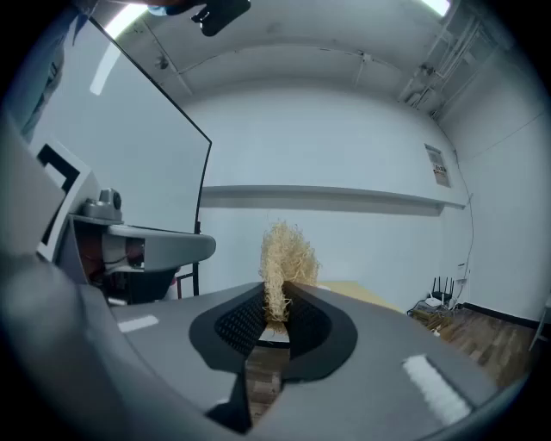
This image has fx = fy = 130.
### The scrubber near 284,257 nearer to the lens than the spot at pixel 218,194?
yes

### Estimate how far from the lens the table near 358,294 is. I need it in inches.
25.1

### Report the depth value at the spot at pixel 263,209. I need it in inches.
43.5

